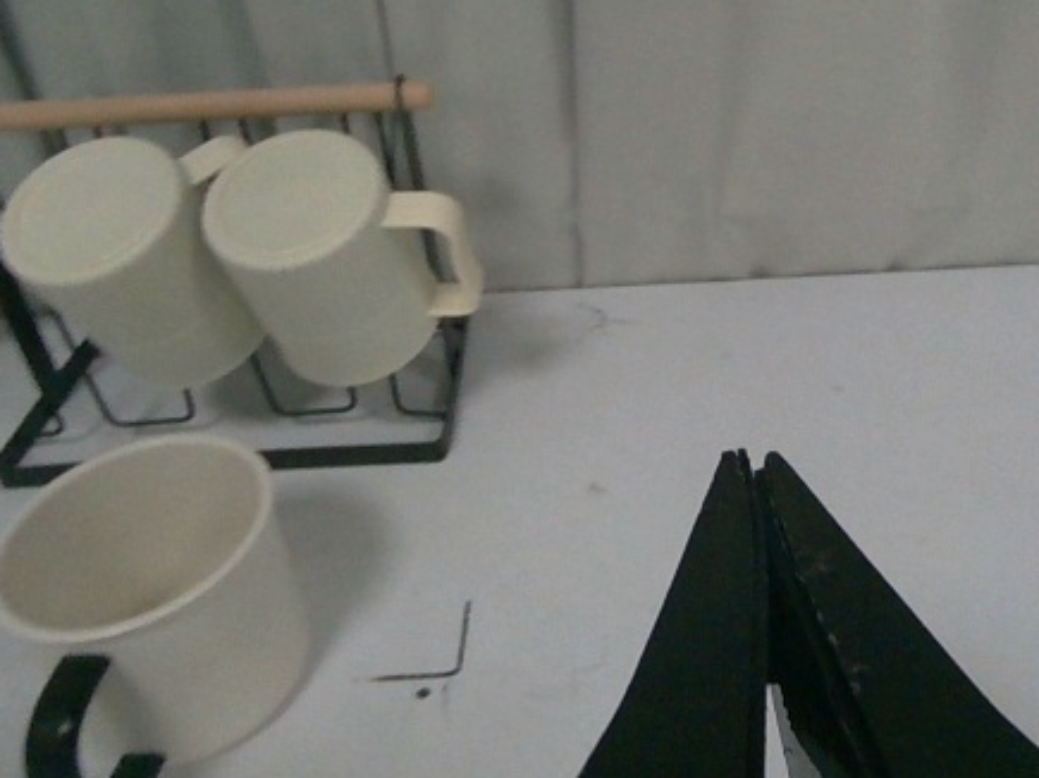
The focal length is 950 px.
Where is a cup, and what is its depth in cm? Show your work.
Location: (144, 569)
Edge pixels: (106, 455), (182, 761)
Span in pixels = sqrt((182 - 106)^2 + (761 - 455)^2) = 315 px
Physical span: about 11.5 cm
Distance = focal length * physical span / span in pixels = 950 * 11.5 / 315 = 34.7 cm
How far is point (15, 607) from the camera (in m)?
0.306
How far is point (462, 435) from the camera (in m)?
0.498
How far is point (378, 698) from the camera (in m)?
0.370
